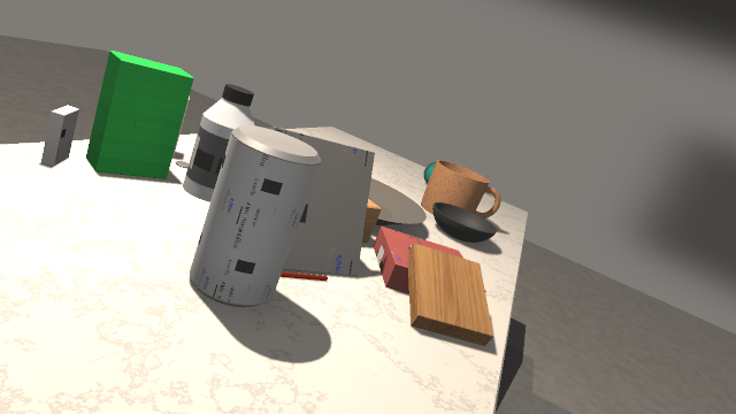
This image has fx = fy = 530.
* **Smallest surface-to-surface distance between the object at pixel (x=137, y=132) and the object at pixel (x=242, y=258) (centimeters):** 17.8
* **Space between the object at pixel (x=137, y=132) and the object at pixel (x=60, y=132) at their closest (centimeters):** 1.7
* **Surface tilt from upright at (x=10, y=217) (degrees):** 90
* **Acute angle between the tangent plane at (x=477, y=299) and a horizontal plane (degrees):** 22
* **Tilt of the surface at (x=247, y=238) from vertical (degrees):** 0
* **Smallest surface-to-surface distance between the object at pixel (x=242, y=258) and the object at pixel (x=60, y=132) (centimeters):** 19.5
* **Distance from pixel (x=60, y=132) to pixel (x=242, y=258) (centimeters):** 24.9
